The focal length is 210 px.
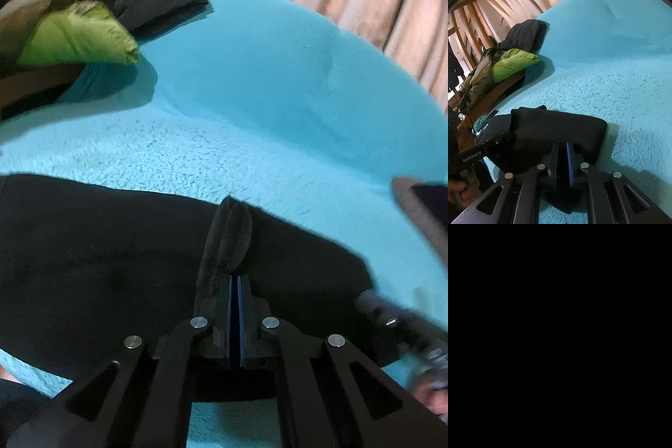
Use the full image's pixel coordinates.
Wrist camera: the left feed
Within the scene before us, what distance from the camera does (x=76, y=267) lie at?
102 millimetres

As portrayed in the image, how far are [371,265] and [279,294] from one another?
197 mm

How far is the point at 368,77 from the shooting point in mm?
403

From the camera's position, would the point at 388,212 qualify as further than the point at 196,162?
Yes

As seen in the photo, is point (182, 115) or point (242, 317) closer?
point (242, 317)

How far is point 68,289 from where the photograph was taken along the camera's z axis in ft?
0.30

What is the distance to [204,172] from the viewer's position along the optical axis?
0.868 ft

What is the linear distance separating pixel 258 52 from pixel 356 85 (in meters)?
0.29

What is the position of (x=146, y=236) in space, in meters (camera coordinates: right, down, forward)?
(-0.050, 0.008, 0.131)

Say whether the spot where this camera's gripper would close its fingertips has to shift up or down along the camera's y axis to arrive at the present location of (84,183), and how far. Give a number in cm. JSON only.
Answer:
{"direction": "up", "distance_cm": 7.4}

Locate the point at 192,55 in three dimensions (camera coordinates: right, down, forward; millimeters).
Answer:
(-91, -443, 426)

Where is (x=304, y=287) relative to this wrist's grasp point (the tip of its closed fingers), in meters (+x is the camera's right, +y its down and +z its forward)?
(0.048, 0.007, 0.001)

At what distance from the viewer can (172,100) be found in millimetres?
486

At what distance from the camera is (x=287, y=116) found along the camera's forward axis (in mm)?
495

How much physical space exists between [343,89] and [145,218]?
0.62 meters

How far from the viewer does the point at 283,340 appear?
0.205ft

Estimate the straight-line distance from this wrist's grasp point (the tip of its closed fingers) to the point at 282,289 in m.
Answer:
0.03

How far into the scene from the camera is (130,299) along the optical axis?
103 millimetres

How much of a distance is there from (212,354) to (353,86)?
2.247 ft

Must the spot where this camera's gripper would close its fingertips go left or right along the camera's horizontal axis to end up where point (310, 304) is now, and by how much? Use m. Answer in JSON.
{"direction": "right", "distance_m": 0.051}

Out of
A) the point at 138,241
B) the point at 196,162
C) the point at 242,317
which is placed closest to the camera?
the point at 242,317

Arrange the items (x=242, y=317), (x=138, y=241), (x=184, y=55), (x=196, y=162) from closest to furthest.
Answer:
(x=242, y=317)
(x=138, y=241)
(x=196, y=162)
(x=184, y=55)

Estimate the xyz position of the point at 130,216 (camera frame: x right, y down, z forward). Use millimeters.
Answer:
(-66, -6, 139)

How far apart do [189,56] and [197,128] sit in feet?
0.80

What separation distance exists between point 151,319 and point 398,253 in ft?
1.35

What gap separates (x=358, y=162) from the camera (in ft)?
1.77

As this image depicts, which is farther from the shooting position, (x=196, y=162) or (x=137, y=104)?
(x=137, y=104)
